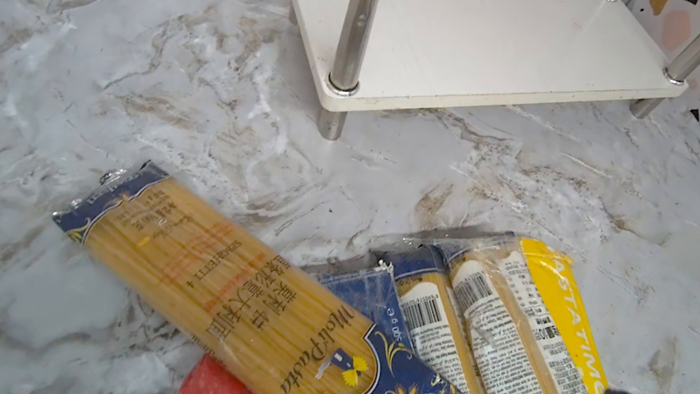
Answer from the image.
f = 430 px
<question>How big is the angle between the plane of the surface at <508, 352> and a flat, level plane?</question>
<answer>approximately 13 degrees</answer>
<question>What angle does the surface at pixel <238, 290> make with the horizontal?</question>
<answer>approximately 14 degrees</answer>
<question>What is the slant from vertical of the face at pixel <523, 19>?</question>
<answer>approximately 89 degrees</answer>
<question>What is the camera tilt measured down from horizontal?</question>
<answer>approximately 56 degrees</answer>
